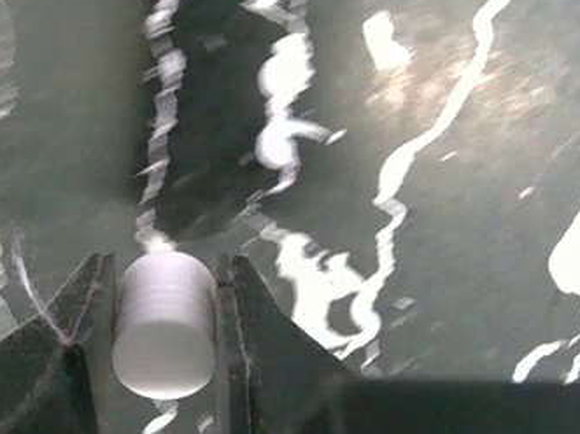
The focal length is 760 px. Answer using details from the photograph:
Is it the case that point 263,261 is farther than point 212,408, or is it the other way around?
point 212,408

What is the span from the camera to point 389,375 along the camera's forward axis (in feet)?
0.632

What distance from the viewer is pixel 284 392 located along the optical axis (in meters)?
0.079

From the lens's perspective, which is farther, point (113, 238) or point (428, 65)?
point (113, 238)

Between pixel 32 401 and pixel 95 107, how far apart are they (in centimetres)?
9.1

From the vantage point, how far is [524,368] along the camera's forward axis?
0.191m

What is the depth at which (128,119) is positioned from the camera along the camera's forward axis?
0.156 meters

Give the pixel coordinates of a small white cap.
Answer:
(162, 322)

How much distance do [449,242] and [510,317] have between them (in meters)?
0.026

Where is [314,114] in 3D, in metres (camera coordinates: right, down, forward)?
(0.005, -0.021, 0.155)

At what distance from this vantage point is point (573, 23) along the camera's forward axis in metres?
0.145

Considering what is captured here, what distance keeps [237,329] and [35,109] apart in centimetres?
7.9

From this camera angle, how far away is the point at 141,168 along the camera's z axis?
16.2 cm

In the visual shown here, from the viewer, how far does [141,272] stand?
5.68 inches

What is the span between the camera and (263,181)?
16.4 cm

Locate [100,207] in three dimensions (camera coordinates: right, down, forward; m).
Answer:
(-0.043, -0.002, 0.167)

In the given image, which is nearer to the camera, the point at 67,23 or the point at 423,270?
the point at 67,23

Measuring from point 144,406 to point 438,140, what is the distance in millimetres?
104
